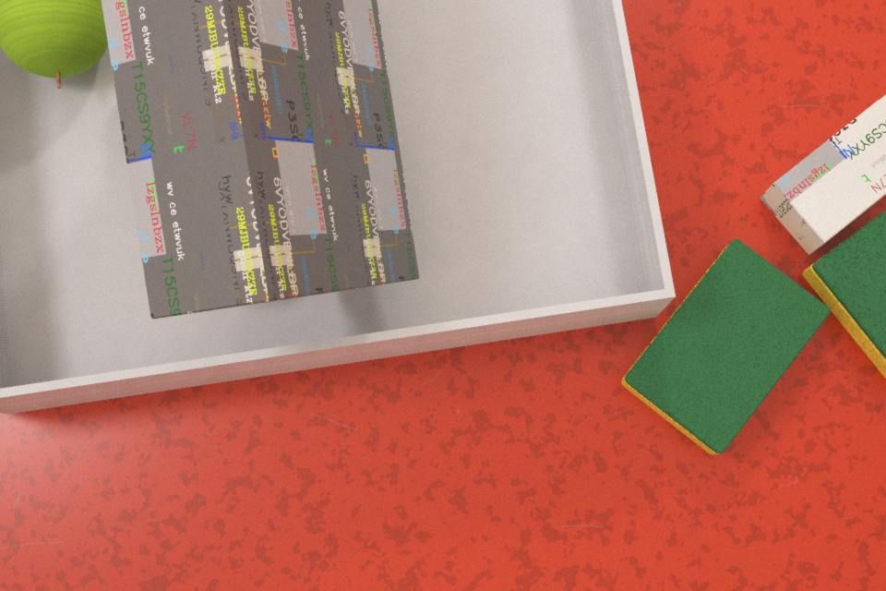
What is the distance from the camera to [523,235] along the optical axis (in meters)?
0.72

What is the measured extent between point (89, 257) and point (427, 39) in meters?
0.25

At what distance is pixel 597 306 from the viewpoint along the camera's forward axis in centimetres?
64.1

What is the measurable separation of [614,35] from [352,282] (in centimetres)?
22.0

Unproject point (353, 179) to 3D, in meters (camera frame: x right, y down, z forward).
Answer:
(-0.048, -0.061, 0.620)

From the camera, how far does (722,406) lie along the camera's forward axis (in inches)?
26.73

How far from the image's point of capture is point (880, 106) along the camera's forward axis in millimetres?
695

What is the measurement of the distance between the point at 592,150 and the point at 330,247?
216 mm

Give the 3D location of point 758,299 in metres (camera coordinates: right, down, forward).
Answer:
(0.185, 0.002, 0.689)

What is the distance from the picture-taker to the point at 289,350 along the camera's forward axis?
0.64 meters

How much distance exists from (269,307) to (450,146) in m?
0.15

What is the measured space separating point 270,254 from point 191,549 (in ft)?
0.81

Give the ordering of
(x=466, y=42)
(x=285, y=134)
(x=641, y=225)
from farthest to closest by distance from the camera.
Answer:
(x=466, y=42)
(x=641, y=225)
(x=285, y=134)

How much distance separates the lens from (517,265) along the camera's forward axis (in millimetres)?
720

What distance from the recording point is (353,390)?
0.71m

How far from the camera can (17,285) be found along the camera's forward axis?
0.73 meters

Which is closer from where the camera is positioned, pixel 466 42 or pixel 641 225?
pixel 641 225

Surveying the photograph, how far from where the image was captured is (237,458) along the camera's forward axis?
708 mm

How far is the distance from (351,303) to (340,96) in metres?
0.15

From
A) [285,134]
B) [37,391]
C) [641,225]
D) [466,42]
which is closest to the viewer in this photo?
[285,134]

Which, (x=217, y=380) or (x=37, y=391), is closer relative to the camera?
(x=37, y=391)

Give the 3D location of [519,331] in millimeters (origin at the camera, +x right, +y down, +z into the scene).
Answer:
(44, 21, 685)
